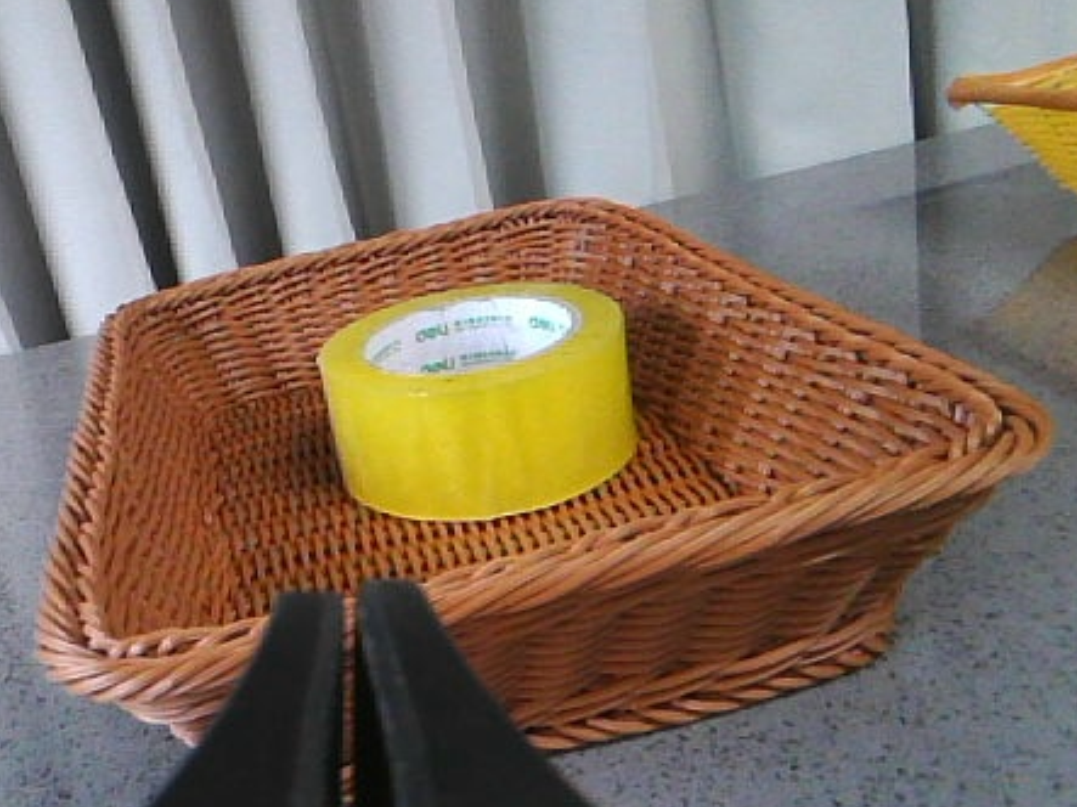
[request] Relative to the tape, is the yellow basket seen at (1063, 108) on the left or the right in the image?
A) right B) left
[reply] A) right
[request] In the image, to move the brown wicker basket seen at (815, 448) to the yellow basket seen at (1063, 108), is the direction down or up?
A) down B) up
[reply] B) up
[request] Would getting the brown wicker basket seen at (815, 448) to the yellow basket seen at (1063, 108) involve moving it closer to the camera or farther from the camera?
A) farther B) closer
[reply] A) farther
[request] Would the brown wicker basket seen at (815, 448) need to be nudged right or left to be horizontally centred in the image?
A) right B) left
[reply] B) left
